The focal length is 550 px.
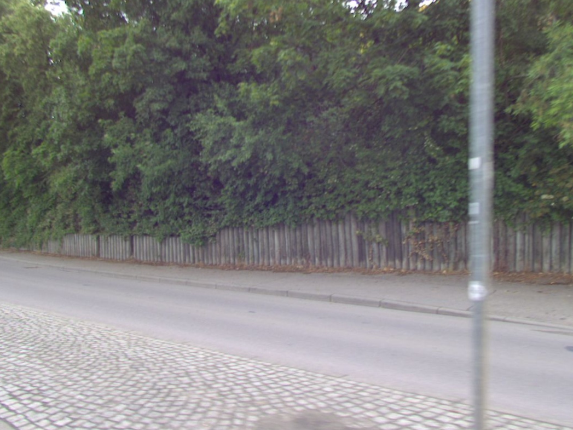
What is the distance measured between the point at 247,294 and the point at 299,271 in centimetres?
243

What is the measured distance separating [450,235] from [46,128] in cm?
1441

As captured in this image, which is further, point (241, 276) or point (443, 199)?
point (241, 276)

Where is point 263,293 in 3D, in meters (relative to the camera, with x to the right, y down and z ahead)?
(-0.47, 1.52, 10.91)

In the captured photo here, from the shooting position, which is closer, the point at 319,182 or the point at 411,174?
the point at 411,174

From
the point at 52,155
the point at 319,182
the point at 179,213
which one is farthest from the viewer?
the point at 52,155

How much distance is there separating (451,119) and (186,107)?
21.7 ft

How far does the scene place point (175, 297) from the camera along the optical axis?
33.5 ft

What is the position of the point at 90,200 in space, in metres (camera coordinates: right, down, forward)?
(-6.60, -0.47, 18.14)

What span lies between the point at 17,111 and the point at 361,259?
17551mm

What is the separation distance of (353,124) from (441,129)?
5651mm

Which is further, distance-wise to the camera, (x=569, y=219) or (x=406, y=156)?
(x=406, y=156)

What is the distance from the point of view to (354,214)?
12.6m

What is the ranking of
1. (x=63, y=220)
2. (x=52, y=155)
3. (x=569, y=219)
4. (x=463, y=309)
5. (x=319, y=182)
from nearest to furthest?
(x=463, y=309) < (x=569, y=219) < (x=319, y=182) < (x=52, y=155) < (x=63, y=220)

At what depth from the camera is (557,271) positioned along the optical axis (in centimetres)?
1093

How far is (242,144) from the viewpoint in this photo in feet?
42.0

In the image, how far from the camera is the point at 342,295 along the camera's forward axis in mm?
9764

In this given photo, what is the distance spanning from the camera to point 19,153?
68.0ft

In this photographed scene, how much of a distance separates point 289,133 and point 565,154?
5.72 m

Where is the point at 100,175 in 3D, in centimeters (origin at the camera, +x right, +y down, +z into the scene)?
(-579, -121, 1677)

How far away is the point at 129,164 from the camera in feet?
49.5

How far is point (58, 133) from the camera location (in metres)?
16.4

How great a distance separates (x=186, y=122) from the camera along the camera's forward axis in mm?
13907
